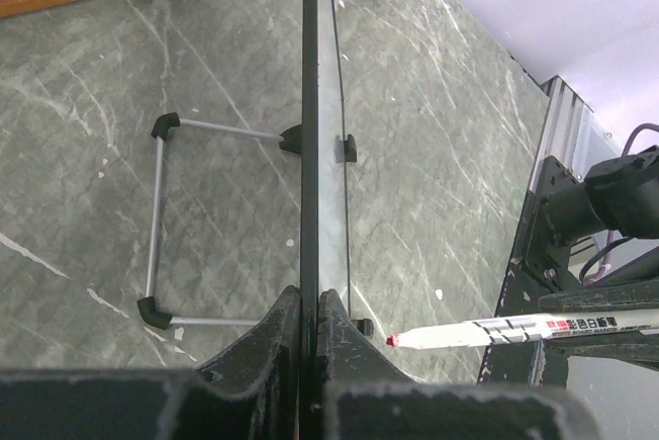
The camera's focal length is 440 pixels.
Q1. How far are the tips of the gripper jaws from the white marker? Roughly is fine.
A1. 6 centimetres

